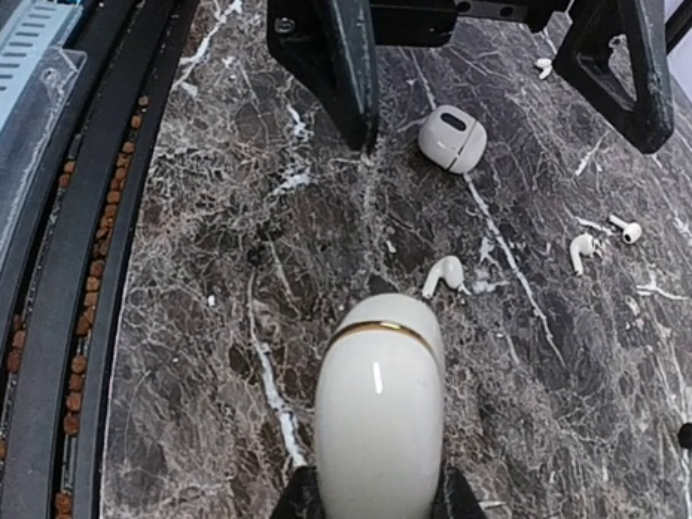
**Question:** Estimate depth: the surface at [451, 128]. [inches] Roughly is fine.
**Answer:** 13 in

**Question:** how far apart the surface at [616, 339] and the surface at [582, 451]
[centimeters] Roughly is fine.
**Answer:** 9 cm

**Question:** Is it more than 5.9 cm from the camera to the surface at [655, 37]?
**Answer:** Yes

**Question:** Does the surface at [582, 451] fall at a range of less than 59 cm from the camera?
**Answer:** Yes

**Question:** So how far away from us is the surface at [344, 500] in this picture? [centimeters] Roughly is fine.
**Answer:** 8 cm

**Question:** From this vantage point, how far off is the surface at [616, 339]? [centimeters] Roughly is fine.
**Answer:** 31 cm

